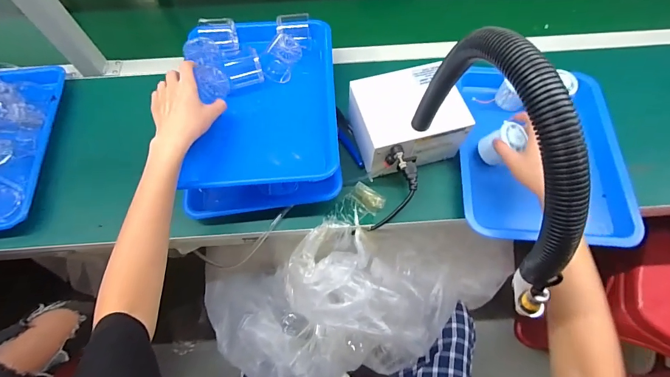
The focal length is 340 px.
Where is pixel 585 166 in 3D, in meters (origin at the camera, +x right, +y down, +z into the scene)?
(0.175, -0.016, 0.237)

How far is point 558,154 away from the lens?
0.789 ft

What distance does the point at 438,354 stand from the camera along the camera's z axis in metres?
0.652

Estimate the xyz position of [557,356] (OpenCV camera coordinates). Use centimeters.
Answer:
(24.9, 18.7, 37.8)

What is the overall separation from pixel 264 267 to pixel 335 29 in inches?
34.30

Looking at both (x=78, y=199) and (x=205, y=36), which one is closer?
(x=205, y=36)

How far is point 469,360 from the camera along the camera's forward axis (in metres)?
0.665

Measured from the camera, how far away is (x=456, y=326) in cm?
68.0

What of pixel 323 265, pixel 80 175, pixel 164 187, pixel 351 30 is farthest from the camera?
pixel 351 30

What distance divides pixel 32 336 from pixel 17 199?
31.7cm

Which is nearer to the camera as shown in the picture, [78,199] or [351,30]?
[78,199]

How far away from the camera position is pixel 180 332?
3.627 ft

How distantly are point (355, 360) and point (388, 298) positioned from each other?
0.146 m

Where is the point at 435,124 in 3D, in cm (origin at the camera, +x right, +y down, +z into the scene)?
(14.8, -9.4, 49.9)

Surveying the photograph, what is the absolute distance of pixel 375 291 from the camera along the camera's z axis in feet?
1.766

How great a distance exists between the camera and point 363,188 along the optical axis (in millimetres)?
548

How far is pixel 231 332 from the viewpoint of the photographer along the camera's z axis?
573 millimetres

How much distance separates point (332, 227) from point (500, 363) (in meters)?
1.044

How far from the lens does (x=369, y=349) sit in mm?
620

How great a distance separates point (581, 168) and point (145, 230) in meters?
0.428

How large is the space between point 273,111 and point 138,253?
294 millimetres

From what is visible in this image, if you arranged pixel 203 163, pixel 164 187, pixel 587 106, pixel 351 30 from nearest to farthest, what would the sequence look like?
pixel 164 187 → pixel 203 163 → pixel 587 106 → pixel 351 30

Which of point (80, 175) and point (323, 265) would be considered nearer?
point (323, 265)
